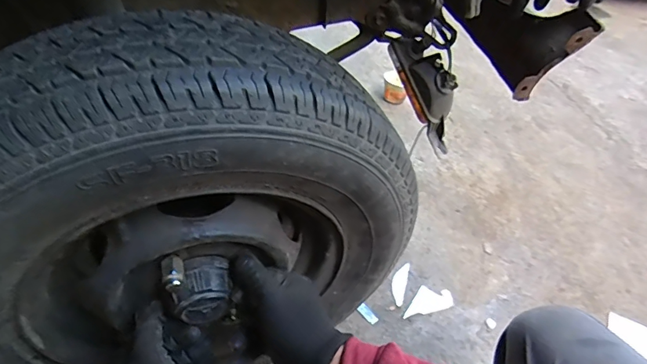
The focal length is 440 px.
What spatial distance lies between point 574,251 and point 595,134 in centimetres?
60.8

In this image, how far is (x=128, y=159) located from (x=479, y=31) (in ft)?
1.731

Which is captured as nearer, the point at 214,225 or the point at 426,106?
the point at 214,225

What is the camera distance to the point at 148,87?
30.0 centimetres

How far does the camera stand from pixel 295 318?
0.441 meters

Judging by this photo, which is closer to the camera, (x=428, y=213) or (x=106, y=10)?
(x=106, y=10)

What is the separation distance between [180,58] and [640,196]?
1475mm

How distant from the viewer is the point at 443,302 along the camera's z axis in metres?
0.979

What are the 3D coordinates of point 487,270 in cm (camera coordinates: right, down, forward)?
(39.3, 21.3, 106.2)

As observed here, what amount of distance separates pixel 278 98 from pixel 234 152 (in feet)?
0.175

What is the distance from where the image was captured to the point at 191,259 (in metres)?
0.465

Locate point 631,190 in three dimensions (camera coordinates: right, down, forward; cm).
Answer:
(93.9, 2.6, 135.0)

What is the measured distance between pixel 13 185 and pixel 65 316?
0.247 metres

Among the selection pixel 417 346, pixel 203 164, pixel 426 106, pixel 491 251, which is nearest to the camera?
pixel 203 164

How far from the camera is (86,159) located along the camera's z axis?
0.299 meters

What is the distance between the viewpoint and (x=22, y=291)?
0.392 meters

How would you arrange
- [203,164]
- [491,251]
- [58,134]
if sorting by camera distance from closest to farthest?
[58,134] < [203,164] < [491,251]

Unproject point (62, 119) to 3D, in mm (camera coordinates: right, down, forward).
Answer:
(-169, -40, 287)

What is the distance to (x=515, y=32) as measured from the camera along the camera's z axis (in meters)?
0.586

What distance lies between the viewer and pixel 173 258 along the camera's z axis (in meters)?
0.443

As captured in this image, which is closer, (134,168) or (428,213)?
(134,168)

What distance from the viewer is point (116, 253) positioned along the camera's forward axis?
414mm

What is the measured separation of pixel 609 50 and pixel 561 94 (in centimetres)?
67.3
